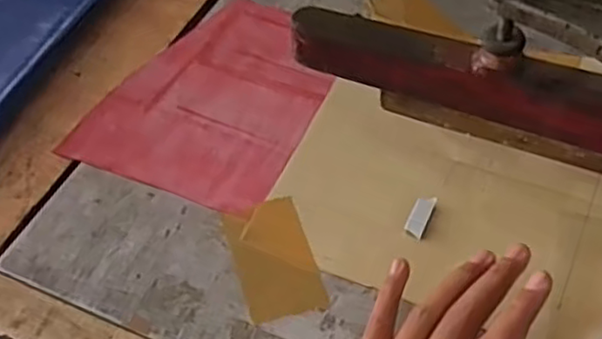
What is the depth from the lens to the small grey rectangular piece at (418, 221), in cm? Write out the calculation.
Opposite edges: (435, 197), (416, 240)
True size across the line of sight ~ 2.9 cm
Size in pixels = sqrt((435 - 416)**2 + (240 - 197)**2) = 47 px
Focal length ~ 670 px
Distance from the camera = focal length * true size / size in pixels = 670 * 2.9 / 47 = 41.3 cm
